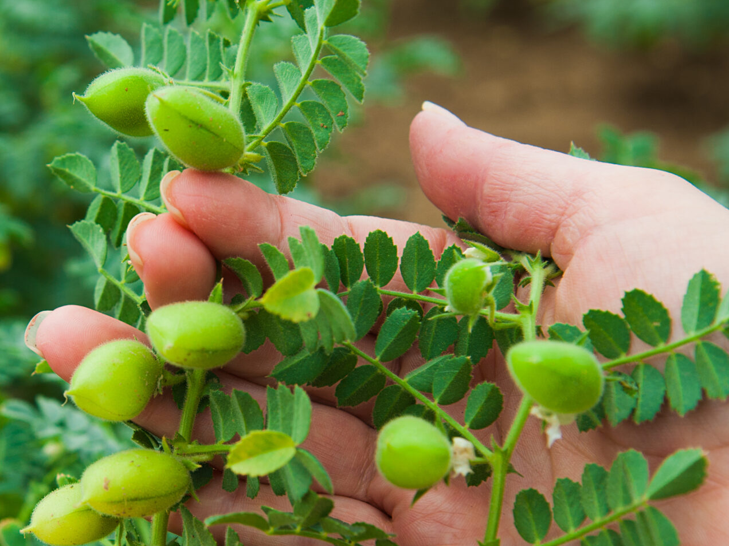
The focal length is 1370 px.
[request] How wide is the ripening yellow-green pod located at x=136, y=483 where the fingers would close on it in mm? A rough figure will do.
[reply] 13 mm
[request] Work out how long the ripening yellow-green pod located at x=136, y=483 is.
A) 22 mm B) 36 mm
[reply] A)
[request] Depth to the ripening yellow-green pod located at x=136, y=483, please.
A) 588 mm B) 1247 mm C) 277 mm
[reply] C)
